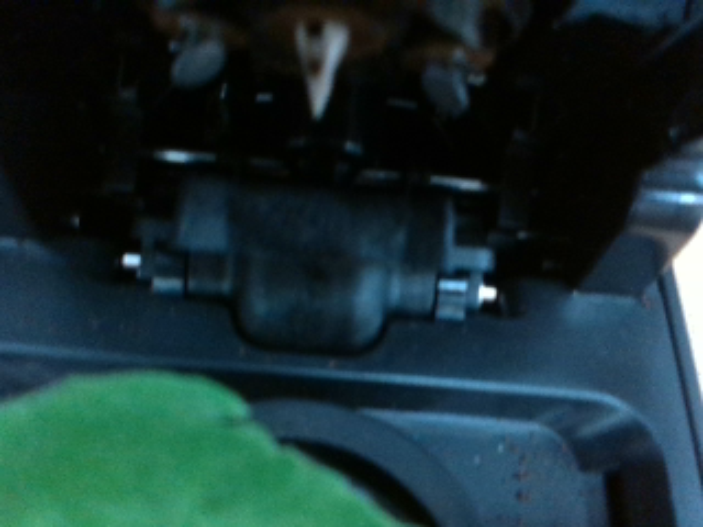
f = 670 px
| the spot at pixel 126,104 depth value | 4.2 in. |
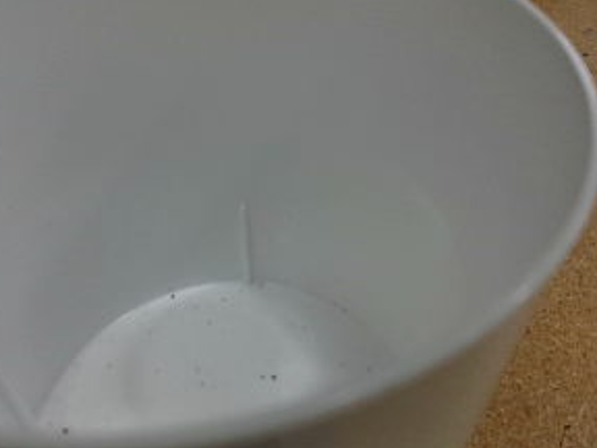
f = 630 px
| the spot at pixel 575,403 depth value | 8.5 in. |
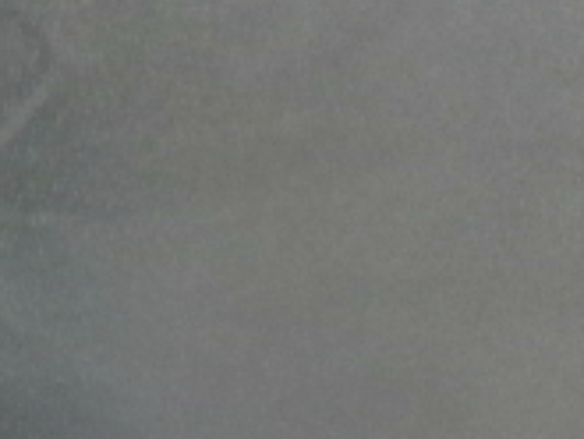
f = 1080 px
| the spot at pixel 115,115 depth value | 10.4 in. |
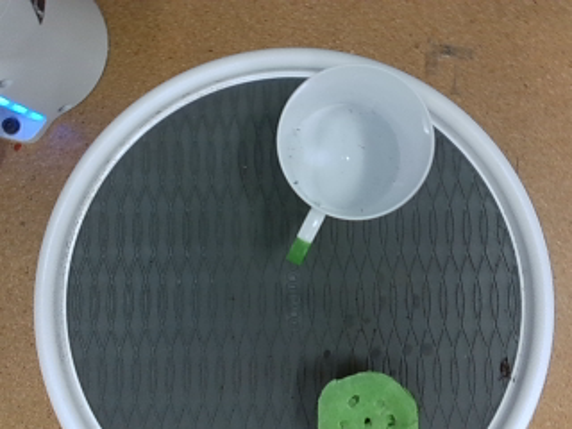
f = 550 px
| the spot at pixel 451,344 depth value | 12.8 in. |
